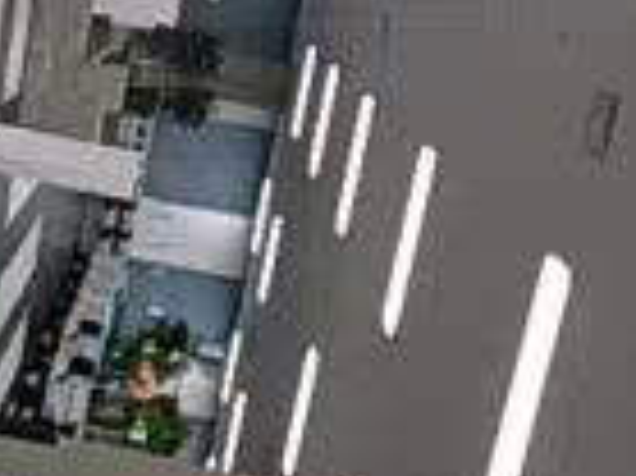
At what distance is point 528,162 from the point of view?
4.953 m

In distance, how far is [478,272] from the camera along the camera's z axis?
5.369 m

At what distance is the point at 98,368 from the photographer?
997.8 cm

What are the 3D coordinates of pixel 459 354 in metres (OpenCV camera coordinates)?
(0.664, 0.574, 5.416)

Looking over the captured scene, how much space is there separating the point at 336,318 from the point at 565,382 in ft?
14.736

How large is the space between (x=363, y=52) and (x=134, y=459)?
264.38 inches

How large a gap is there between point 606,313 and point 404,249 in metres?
2.821

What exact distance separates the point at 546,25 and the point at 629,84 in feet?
3.386

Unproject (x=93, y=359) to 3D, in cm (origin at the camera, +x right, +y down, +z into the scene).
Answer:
(-226.0, 124.1, 998.8)

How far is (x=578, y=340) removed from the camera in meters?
4.129

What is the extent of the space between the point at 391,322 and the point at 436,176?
105.0 centimetres

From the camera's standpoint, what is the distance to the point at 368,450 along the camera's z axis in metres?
6.880

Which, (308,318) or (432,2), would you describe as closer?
(432,2)

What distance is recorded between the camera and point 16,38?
565.8cm

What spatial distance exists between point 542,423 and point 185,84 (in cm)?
1056.5

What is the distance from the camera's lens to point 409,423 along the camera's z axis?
19.983 feet

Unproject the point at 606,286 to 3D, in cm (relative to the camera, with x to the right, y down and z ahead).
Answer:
(99.2, 15.8, 398.1)

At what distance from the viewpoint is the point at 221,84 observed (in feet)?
46.497

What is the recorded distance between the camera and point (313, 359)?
30.188 ft
